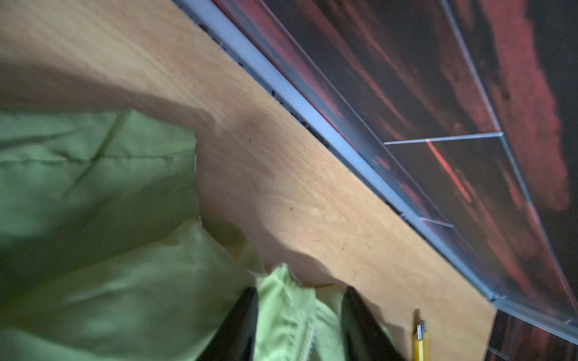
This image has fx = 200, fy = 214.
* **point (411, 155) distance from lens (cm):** 24.0
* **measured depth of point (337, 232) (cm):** 27.5
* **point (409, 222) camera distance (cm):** 36.8
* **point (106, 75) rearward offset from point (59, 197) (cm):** 2.1
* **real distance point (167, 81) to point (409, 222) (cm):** 39.7
